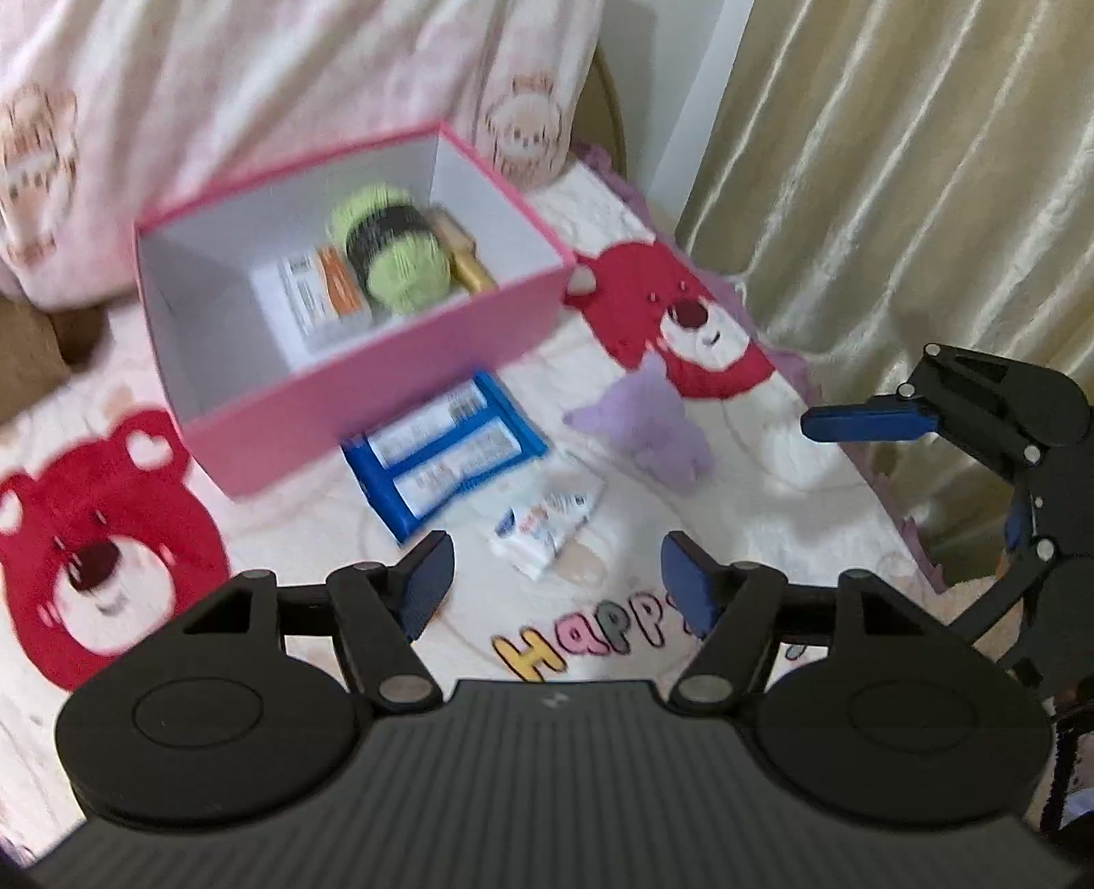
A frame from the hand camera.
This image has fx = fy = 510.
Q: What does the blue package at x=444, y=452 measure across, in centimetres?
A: Approximately 7.1 centimetres.
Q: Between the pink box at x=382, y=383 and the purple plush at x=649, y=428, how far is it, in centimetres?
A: It's about 19.7 centimetres.
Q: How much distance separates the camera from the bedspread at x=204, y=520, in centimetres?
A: 29.9 centimetres.
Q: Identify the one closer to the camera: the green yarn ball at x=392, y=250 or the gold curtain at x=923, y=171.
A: The green yarn ball is nearer the lens.
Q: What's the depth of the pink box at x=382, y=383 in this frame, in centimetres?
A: 31.7 centimetres.
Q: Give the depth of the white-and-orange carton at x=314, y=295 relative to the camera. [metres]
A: Its depth is about 0.366 metres.
